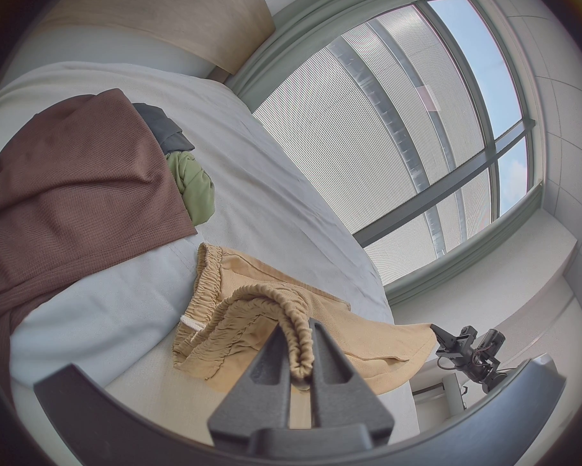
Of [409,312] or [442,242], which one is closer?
[442,242]

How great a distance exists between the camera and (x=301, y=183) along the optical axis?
88.1 centimetres

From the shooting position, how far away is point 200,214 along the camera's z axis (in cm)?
22.3

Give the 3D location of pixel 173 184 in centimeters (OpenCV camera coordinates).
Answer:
(-15.7, -6.5, 19.1)

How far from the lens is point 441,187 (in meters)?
1.072

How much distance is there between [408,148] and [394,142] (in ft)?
0.444

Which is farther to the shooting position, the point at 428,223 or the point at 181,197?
the point at 428,223

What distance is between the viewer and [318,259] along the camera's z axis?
0.518 metres

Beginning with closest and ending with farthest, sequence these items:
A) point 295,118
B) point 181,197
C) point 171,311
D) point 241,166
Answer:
point 171,311 → point 181,197 → point 241,166 → point 295,118

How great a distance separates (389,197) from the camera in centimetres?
126.6

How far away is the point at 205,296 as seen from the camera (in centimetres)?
15.7

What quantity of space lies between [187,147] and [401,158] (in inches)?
54.80

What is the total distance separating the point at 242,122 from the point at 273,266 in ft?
2.194

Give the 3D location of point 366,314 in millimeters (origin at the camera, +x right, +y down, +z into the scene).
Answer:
(318, 344, 620)

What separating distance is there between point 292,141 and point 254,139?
1.662ft

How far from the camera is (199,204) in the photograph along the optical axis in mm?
221

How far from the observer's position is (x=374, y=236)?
135.4 cm

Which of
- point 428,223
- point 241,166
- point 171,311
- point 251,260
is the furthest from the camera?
point 428,223

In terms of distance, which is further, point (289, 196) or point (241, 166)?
point (289, 196)

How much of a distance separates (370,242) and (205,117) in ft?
4.754

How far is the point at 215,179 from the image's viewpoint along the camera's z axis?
325mm

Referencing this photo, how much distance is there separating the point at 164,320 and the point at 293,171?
2.881 ft

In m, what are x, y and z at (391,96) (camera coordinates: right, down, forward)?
(0.684, -0.948, 0.826)
